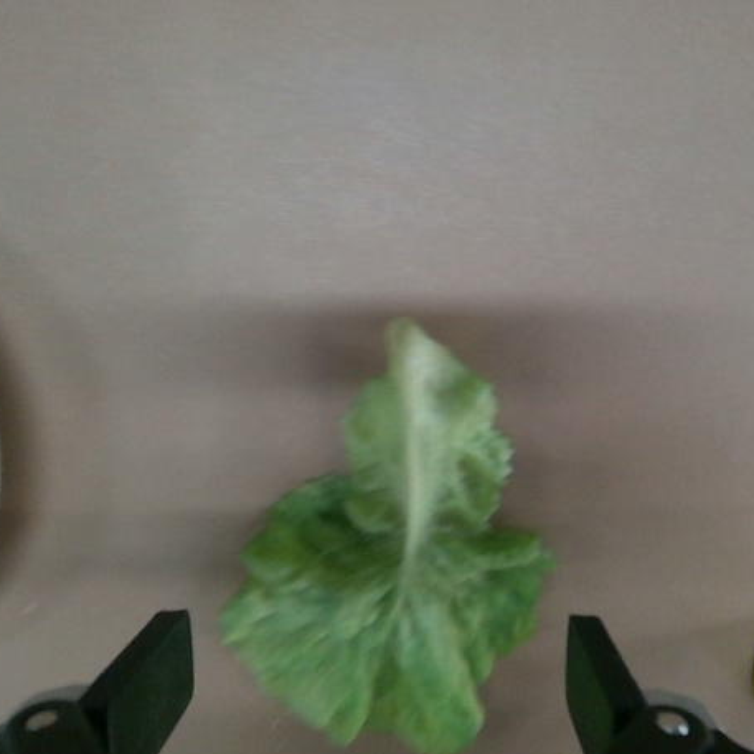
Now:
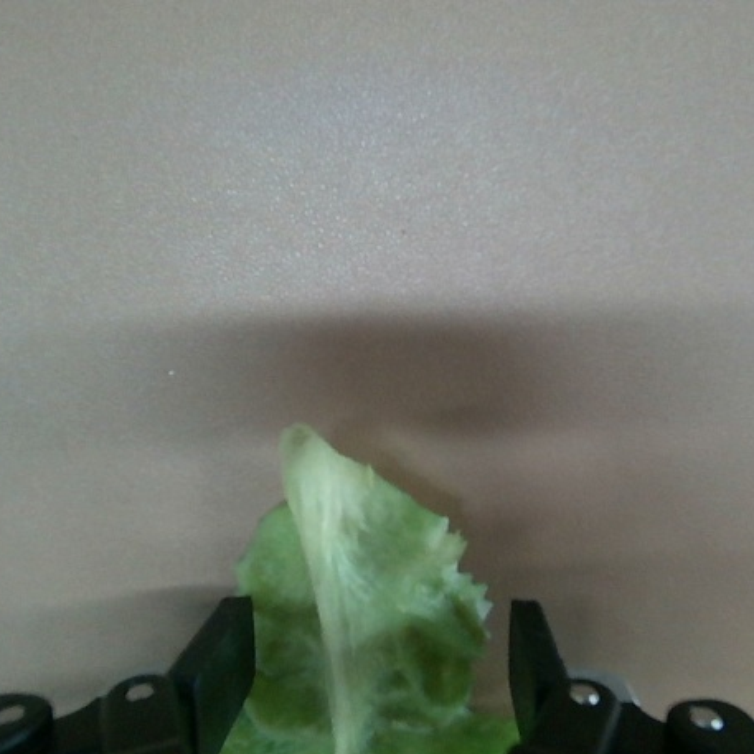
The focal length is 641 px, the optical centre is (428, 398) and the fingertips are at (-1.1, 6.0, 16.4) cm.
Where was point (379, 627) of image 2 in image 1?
[442, 455]
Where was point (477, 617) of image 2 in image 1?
[502, 460]
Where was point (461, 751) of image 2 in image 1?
[488, 546]
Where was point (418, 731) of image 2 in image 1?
[459, 535]
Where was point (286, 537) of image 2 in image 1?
[382, 398]
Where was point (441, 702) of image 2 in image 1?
[478, 510]
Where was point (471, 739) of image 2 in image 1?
[493, 541]
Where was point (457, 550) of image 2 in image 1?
[493, 411]
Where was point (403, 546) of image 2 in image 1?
[462, 402]
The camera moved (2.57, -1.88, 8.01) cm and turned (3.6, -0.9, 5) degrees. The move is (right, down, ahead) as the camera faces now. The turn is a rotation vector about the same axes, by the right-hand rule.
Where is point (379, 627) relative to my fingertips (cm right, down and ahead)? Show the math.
In image 1: (442, 455)
Lens distortion: small
Corrected for the turn = (442, 455) rotated by (-3.6, 0.9, -5) degrees = (459, 494)
Shift in y = 494 − 627 = -133 px
Pixels from centre = 494 − 398 = 96 px
Depth = (focal length × move down − pixels from centre × move ahead) ÷ shift = (641 × (-1.88) − 96 × 8.01) ÷ (-133) = (-1205.08 − 768.96) ÷ (-133) = -1974.04 ÷ (-133) = 14.8 cm
Right of the camera = (x − centre x) × depth ÷ focal length = (379 − 428) × 14.8 ÷ 641 = -1.1 cm
Down from the camera = (y − centre y) × depth ÷ focal length = (627 − 398) × 14.8 ÷ 641 = 5.3 cm
From the fingertips = (right, down, depth) − fingertips = (-1.1, 5.3, 14.8) − (-1.1, 6.0, 16.4) = (0.0, -0.7, -1.6) cm
Would closing now pinch that exact spot? yes
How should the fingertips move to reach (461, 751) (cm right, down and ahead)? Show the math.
In image 1: (488, 546)
Lens distortion: small
Corrected for the turn = (488, 546) rotated by (-3.6, 0.9, -5) degrees = (514, 583)
Shift in y = 583 − 751 = -168 px
Pixels from centre = 583 − 398 = 185 px
Depth = (focal length × move down − pixels from centre × move ahead) ÷ shift = (641 × (-1.88) − 185 × 8.01) ÷ (-168) = (-1205.08 − 1481.85) ÷ (-168) = -2686.93 ÷ (-168) = 16.0 cm
Right of the camera = (x − centre x) × depth ÷ focal length = (461 − 428) × 16.0 ÷ 641 = 0.8 cm
Down from the camera = (y − centre y) × depth ÷ focal length = (751 − 398) × 16.0 ÷ 641 = 8.8 cm
From the fingertips = (right, down, depth) − fingertips = (0.8, 8.8, 16.0) − (-1.1, 6.0, 16.4) = (1.9, 2.8, -0.4) cm
Would closing now pinch that exact spot? no
